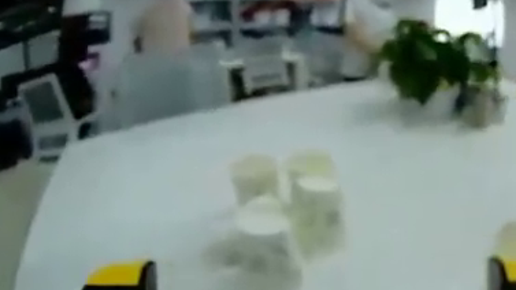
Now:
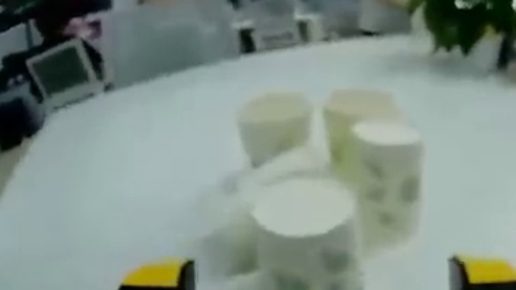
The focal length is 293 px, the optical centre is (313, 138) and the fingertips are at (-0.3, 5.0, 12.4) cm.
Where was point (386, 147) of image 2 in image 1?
[316, 192]
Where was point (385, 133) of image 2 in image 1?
[317, 183]
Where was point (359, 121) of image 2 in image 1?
[302, 176]
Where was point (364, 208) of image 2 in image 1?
[301, 232]
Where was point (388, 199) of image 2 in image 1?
[316, 225]
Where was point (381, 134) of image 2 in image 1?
[314, 184]
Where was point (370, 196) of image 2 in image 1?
[305, 223]
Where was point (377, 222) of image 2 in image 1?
[312, 239]
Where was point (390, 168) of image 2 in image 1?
[318, 206]
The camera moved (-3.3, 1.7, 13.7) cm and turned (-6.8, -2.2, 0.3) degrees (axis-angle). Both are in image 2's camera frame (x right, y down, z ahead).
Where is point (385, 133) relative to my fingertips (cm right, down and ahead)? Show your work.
In image 1: (317, 183)
Lens distortion: small
Without the rotation = (317, 183) rotated by (6.8, 2.2, -0.3) degrees = (328, 148)
Shift in x = 328 − 385 = -57 px
Pixels from centre = 328 − 313 = 15 px
Depth = (focal length × move right − pixels from centre × move ahead) / shift = (293 × (-3.3) − 15 × 13.7) / (-57) = (-966.9 − 205.5) / (-57) = -1172.4 / (-57) = 20.6 cm
Right of the camera = (x − centre x) × depth / focal length = (385 − 313) × 20.6 / 293 = 5.1 cm
Down from the camera = (y − centre y) × depth / focal length = (133 − 138) × 20.6 / 293 = -0.4 cm
From the fingertips = (right, down, depth) − fingertips = (5.1, -0.4, 20.6) − (-0.3, 5.0, 12.4) = (5.4, -5.4, 8.2) cm
Is that point where the fingertips would close? no
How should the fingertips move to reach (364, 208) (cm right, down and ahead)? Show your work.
In image 1: (301, 232)
Lens distortion: too large to triangulate
Depth by eye ≈ 20.5 cm
Right of the camera ≈ 3.7 cm
Down from the camera ≈ 5.1 cm
From the fingertips = (right, down, depth) − fingertips = (3.7, 5.1, 20.5) − (-0.3, 5.0, 12.4) = (4.0, 0.1, 8.1) cm
Is that point where the fingertips would close? no
